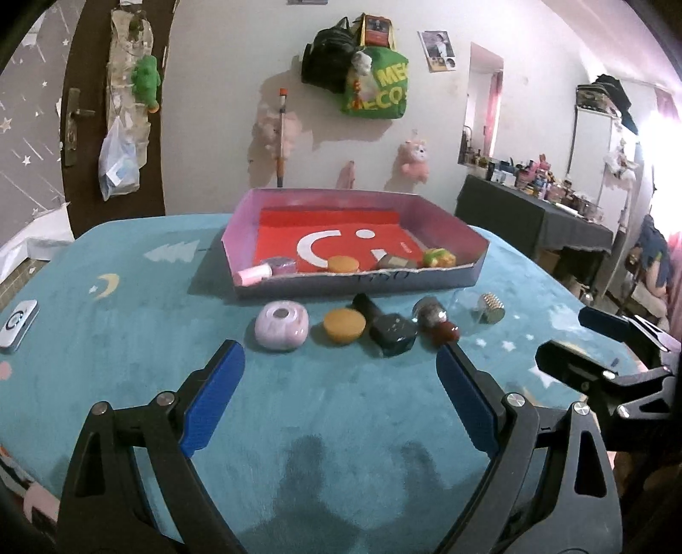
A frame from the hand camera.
closer one? point column 236, row 422 / point column 460, row 64
A: point column 460, row 64 B: point column 236, row 422
Answer: B
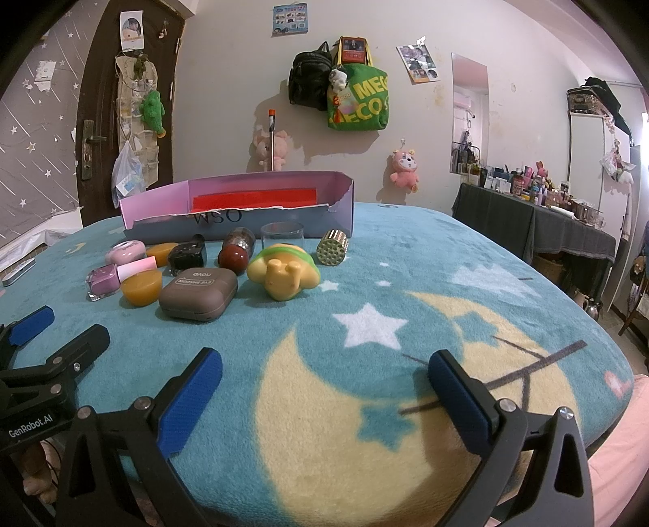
closer one? point column 297, row 441 / point column 457, row 136
A: point column 457, row 136 B: point column 297, row 441
Answer: B
